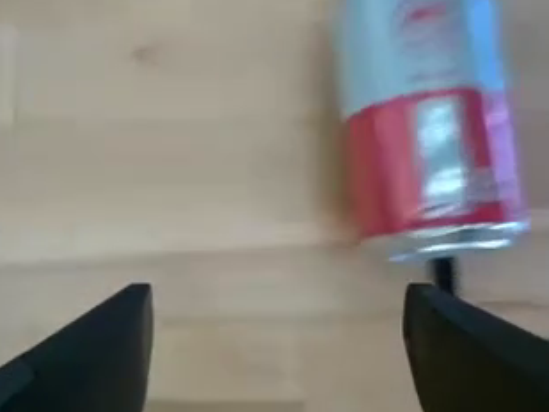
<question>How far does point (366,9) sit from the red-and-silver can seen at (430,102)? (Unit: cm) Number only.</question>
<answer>5.0</answer>
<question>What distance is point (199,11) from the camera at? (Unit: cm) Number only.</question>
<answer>27.7</answer>
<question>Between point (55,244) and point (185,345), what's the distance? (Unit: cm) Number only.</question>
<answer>7.3</answer>
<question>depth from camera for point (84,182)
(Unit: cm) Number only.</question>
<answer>25.5</answer>
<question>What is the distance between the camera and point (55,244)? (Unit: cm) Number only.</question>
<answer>24.8</answer>
